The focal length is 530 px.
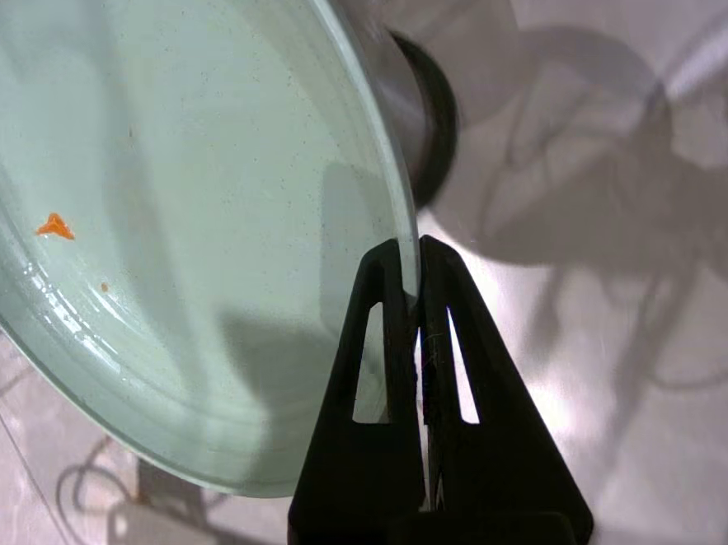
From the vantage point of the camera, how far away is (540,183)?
1.763 feet

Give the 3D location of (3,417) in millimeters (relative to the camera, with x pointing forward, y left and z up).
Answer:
(824, 562, -227)

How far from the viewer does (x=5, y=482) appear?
32.59 inches

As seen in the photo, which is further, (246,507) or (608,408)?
(246,507)

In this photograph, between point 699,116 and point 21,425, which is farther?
point 21,425

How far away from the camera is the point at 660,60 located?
1.621 feet

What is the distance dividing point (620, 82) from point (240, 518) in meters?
0.67

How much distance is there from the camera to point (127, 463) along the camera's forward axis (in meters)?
0.74

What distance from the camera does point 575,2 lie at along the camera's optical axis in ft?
1.70

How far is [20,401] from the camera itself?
0.81 metres

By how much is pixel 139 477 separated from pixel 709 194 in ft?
2.51

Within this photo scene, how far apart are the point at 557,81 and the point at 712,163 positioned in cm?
16.2

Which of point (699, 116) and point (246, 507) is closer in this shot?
point (699, 116)

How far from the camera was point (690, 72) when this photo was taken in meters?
0.49

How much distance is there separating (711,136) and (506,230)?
20.1cm

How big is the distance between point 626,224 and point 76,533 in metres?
0.84

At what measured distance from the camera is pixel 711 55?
480 mm

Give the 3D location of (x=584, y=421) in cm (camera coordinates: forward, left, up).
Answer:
(52.7, -22.0, -14.9)

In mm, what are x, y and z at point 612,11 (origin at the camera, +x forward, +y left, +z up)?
(506, -238, 250)

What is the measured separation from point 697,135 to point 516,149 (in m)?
0.16

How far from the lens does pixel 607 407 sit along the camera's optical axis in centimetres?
51.9
